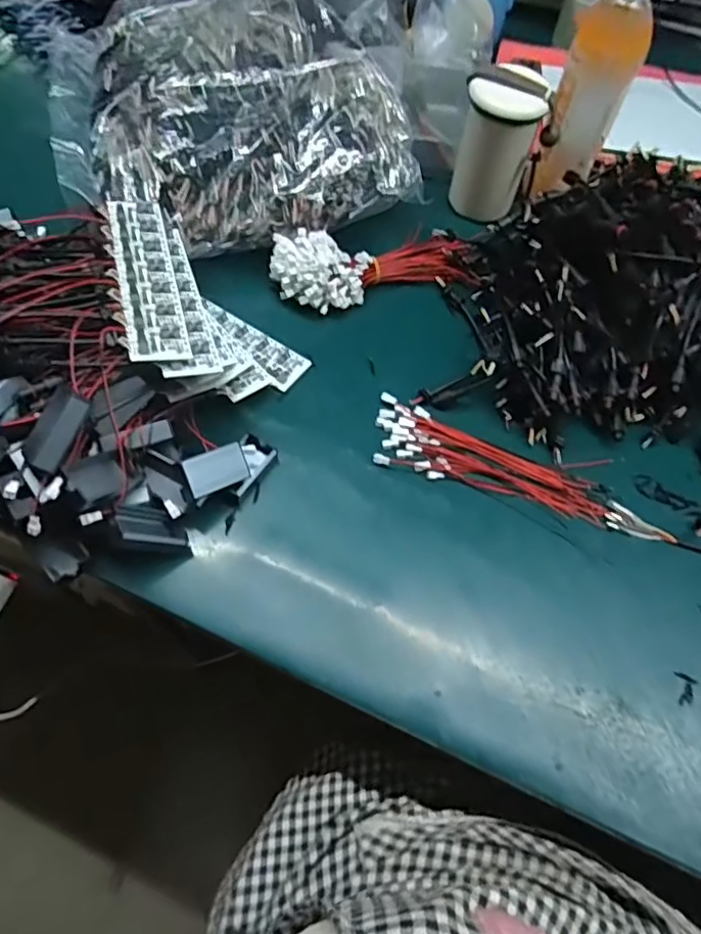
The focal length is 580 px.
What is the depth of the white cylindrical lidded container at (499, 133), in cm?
56.1
